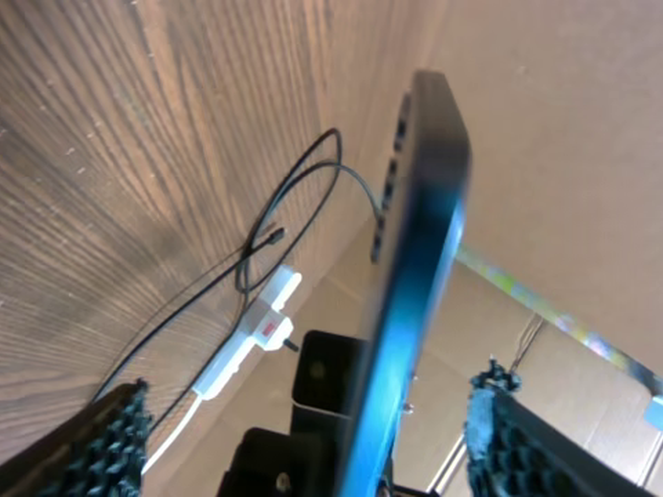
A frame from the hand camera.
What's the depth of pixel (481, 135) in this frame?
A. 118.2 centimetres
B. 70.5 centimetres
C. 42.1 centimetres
B
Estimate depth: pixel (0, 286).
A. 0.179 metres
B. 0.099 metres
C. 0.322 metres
A
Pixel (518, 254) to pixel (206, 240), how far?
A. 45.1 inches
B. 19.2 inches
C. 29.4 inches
C
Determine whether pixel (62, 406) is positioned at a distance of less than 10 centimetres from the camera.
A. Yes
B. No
B
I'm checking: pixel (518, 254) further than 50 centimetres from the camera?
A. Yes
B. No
A
